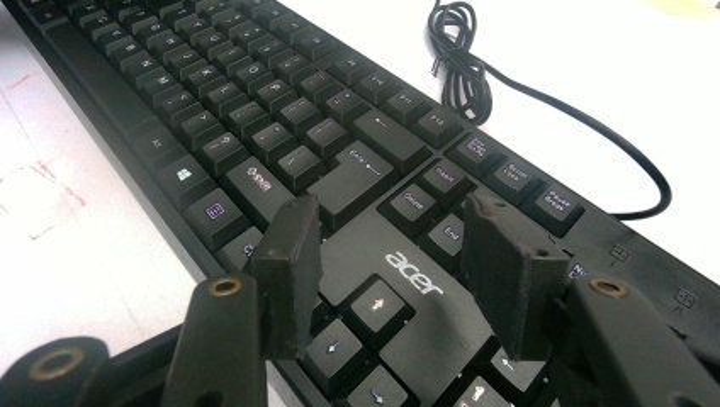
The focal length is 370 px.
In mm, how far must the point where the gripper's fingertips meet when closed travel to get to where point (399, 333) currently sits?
36

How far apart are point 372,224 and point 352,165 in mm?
27

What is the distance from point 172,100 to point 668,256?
0.703 feet

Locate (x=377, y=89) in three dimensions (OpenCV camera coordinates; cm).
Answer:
(0.9, -5.4, 17.6)

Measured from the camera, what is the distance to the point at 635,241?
0.136m

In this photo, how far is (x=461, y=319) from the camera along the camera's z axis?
0.120 meters

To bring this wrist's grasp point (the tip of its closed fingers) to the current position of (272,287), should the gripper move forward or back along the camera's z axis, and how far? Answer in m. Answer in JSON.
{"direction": "back", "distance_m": 0.041}

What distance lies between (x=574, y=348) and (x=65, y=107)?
250 mm

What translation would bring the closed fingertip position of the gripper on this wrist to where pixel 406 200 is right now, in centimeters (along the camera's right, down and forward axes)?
(0.9, -0.7, 2.9)

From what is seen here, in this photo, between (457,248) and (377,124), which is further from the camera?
(377,124)

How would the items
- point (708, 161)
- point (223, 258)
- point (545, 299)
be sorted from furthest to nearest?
point (708, 161) > point (223, 258) > point (545, 299)

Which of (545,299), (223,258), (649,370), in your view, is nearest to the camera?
(649,370)

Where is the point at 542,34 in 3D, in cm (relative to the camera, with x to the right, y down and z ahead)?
(12.8, -11.8, 25.6)

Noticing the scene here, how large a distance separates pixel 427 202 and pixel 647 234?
0.350 ft

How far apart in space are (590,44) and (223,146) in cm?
25.1

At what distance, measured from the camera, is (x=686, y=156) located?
19.2 cm

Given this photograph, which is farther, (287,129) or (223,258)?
(287,129)

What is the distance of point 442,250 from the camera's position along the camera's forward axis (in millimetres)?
131

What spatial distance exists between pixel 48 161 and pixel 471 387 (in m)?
0.207

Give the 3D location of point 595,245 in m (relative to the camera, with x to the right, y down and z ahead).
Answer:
(0.087, 0.016, 0.135)

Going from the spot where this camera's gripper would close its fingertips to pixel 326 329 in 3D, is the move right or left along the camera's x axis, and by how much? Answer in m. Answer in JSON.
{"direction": "left", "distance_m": 0.019}

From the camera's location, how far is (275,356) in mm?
75

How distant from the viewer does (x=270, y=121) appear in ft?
0.550

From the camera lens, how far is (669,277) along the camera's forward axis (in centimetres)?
12.9

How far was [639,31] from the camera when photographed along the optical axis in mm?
265

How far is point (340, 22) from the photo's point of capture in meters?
0.252

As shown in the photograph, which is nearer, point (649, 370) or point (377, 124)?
point (649, 370)
